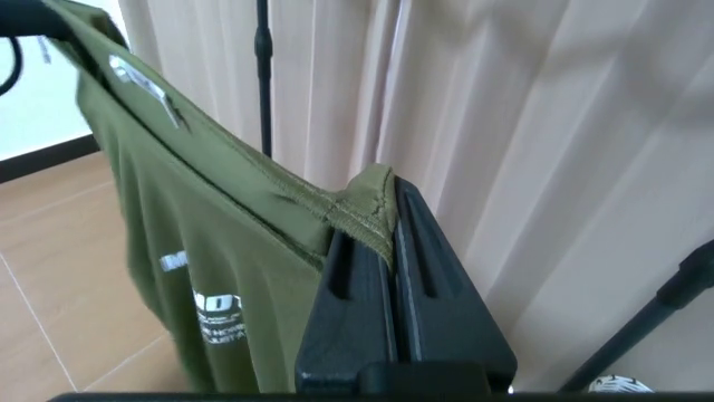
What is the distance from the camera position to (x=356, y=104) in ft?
2.72

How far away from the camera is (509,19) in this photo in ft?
1.79

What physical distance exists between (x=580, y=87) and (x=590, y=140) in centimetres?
8.5

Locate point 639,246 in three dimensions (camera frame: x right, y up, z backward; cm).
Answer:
(47.1, -7.4, -59.1)

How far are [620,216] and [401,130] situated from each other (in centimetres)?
43.2

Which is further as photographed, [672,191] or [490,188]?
[490,188]

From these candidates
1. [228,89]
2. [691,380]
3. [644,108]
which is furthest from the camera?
[228,89]

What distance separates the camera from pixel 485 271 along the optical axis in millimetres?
835

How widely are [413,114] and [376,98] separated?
0.09 metres

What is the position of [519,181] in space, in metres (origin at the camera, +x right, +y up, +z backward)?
(0.308, 0.036, -0.674)

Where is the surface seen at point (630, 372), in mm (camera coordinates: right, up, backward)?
(552, -341, -714)

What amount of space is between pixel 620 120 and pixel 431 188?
0.38 meters

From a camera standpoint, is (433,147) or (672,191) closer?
(672,191)

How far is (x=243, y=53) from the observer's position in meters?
0.96

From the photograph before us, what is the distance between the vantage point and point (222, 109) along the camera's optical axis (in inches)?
46.56

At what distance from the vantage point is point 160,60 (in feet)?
4.21

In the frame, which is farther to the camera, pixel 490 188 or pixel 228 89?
pixel 228 89

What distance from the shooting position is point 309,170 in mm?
1040

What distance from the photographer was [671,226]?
546 mm

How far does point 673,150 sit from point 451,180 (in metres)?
0.36

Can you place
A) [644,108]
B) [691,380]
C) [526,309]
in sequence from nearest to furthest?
[644,108] < [691,380] < [526,309]

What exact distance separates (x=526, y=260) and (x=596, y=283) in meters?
0.13

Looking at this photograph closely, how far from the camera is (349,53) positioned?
762mm
